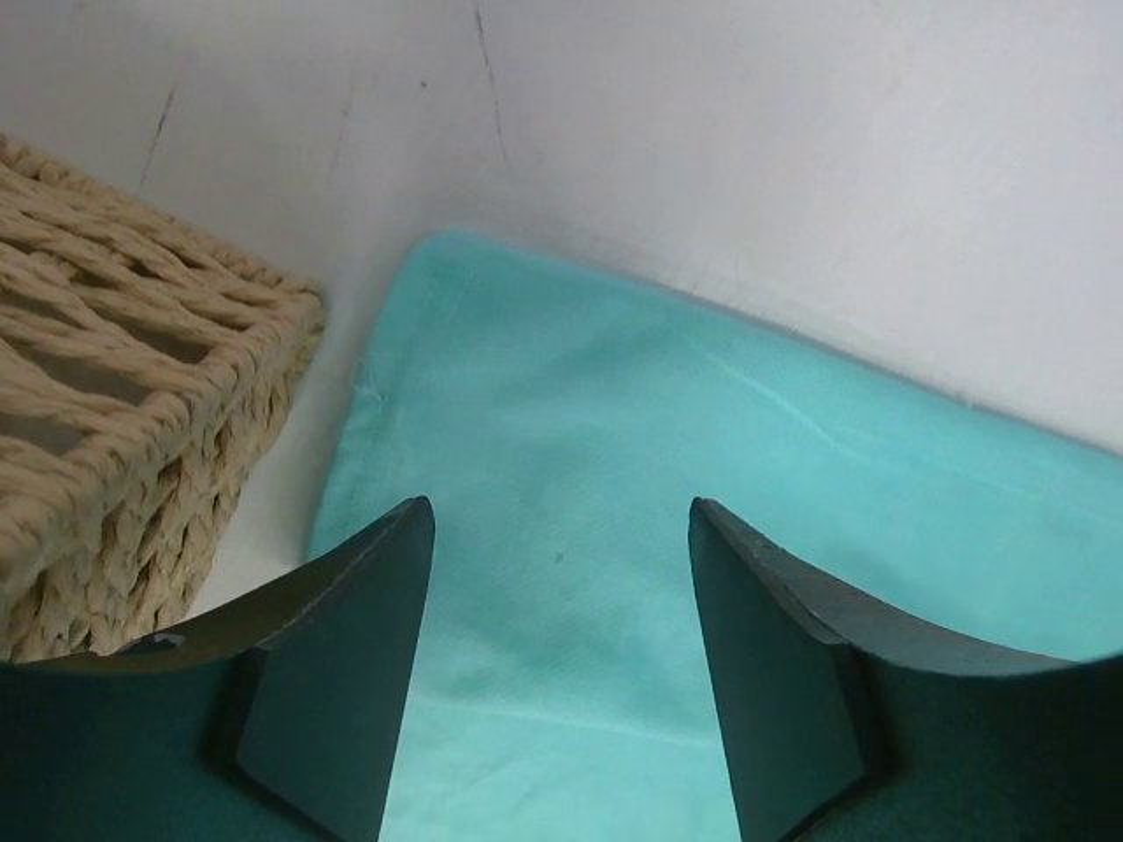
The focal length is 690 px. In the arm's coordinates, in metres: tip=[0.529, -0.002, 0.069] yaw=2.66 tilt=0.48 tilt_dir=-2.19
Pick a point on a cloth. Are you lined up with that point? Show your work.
Cloth: at (558, 402)
Spot straight below the gripper: (547, 419)
Offset right in the picture ≈ 0.004 m
Offset up in the picture ≈ 0.005 m
Picture right, in the arm's axes = (cos(yaw), sin(yaw)) = (cos(2.66), sin(2.66)) = (-0.886, 0.463)
Picture up, in the arm's axes = (-sin(yaw), cos(yaw)) = (-0.463, -0.886)
Move = offset right × picture right + offset up × picture up = 0.004 × (-0.886, 0.463) + 0.005 × (-0.463, -0.886) = (-0.006, -0.003) m
Goal = tip + move = (0.529, -0.002) + (-0.006, -0.003) = (0.523, -0.005) m
Length of the move = √((-0.006)² + (-0.003)²) = 0.007 m
Lined up (within 0.02 m)? 0.007 < 0.02, so yes
